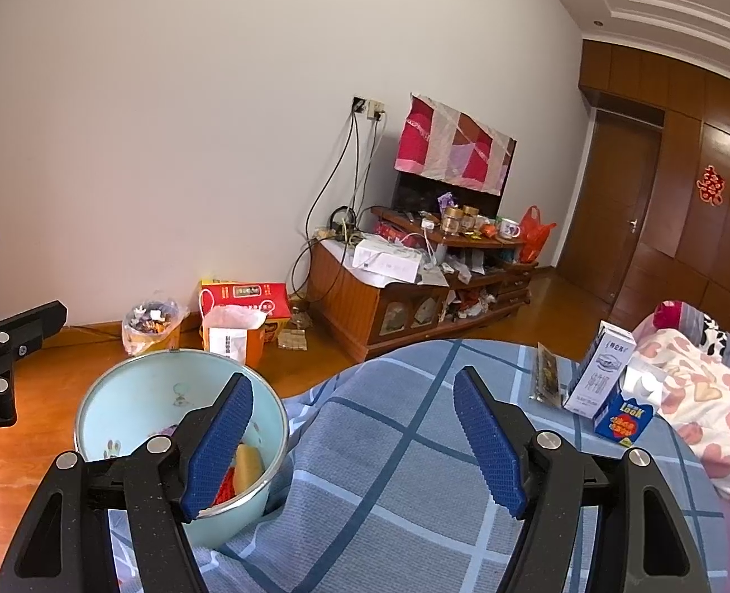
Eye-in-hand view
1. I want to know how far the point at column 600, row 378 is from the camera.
38.0 cm
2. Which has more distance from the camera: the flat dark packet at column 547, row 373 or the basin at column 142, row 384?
the flat dark packet
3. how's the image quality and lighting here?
Evenly lit and mostly sharp, with some wide-angle distortion.
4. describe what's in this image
A two-fingered gripper is over a blue checked cloth surface with a pale blue tub and small cartons nearby, in a room with a cluttered wooden TV stand and a brown door.
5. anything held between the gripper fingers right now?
No, the fingers are open and empty.
